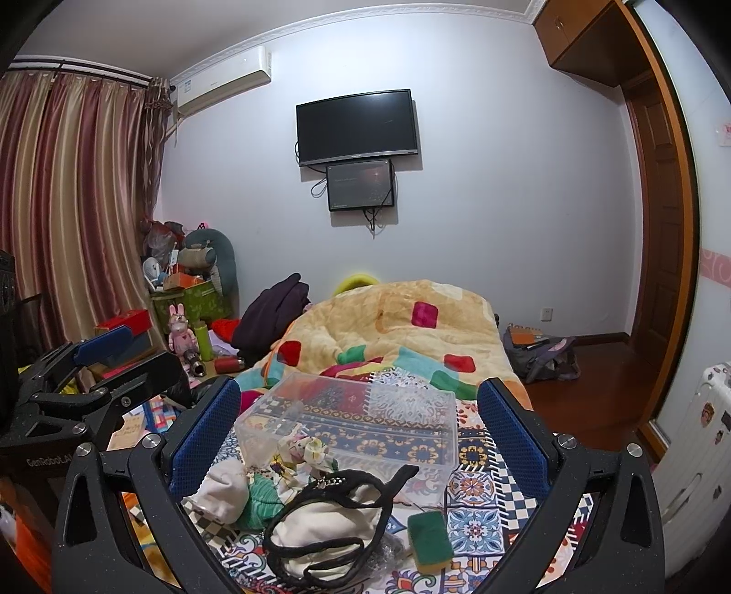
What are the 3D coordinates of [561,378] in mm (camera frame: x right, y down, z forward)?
(1180, 431, 1276)

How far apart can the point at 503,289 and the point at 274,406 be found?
65.38 inches

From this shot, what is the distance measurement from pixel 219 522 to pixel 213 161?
7.289ft

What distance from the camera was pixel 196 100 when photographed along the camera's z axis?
150.8 centimetres

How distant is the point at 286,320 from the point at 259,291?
1.028 meters

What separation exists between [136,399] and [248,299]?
6.655 feet

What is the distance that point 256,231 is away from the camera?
72.19 inches

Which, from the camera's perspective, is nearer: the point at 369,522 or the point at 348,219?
the point at 369,522

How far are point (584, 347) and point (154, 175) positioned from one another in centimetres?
364.4

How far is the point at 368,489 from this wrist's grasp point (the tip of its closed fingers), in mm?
132

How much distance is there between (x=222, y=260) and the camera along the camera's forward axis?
1.788m

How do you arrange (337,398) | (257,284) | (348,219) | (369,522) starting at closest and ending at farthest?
(369,522) < (337,398) < (348,219) < (257,284)

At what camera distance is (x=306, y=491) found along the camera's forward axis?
0.210 metres

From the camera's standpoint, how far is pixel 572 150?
1.257 m

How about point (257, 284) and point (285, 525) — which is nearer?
point (285, 525)

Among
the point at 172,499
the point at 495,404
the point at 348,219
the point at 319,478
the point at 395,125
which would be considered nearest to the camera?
the point at 172,499

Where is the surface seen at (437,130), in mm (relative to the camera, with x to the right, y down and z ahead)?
(486, -1044, 1434)

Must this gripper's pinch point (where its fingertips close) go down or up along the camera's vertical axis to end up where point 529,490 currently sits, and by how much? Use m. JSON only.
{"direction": "down", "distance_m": 0.022}

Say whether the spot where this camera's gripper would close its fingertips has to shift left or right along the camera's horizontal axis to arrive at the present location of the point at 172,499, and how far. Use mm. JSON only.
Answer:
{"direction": "left", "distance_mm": 45}

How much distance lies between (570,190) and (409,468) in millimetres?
1980

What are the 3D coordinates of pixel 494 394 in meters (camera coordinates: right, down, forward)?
(0.052, 0.035, 0.095)

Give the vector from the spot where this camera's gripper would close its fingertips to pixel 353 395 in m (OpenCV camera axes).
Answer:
(-0.007, 0.113, 0.314)

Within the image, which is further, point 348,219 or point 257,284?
point 257,284

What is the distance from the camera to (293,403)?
43.5 cm

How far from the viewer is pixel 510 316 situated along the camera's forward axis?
1.680 metres

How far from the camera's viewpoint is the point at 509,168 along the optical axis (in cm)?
141.1

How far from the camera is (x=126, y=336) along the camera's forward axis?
0.172 m
